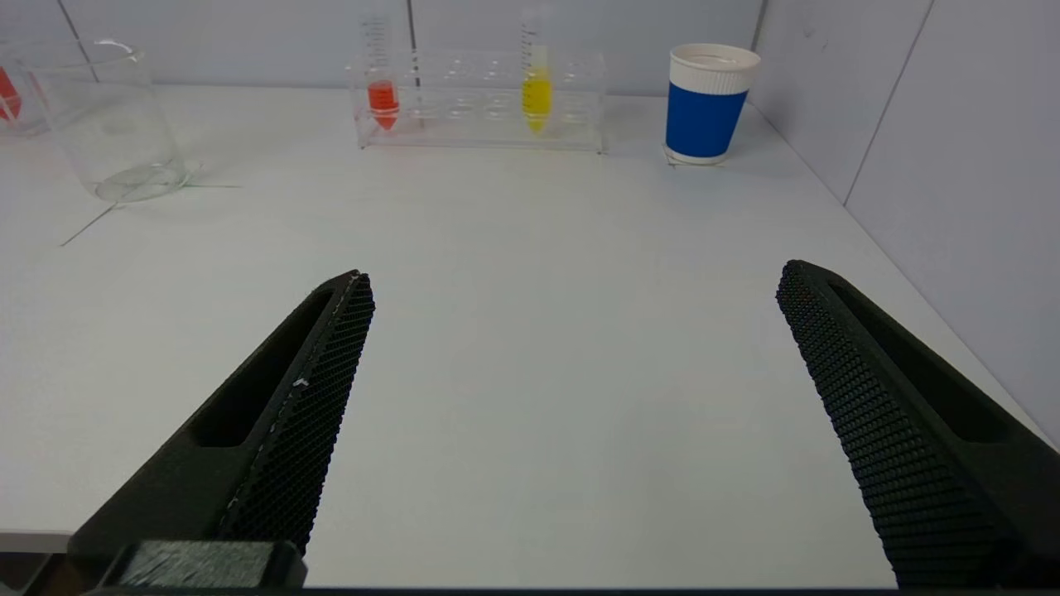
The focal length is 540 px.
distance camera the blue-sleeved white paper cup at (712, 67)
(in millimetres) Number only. 440
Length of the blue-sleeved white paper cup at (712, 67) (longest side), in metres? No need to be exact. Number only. 0.11
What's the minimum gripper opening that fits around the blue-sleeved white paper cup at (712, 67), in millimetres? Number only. 63
